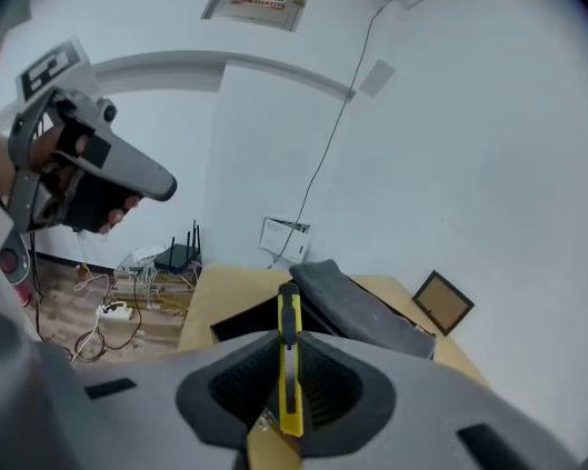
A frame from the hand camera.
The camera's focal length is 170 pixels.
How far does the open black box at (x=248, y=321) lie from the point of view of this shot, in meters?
0.206
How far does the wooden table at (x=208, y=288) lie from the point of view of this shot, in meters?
0.297
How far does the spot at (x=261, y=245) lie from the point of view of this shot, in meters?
1.007
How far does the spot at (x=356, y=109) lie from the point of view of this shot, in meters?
0.791
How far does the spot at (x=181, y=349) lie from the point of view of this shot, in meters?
0.173
